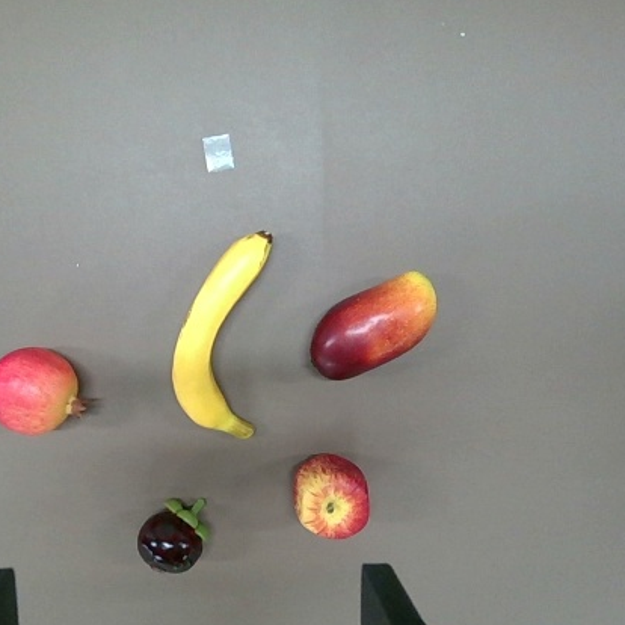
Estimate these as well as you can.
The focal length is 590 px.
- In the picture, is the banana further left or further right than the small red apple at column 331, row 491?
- left
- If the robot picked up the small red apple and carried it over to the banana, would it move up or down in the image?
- up
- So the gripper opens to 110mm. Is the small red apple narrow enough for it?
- yes
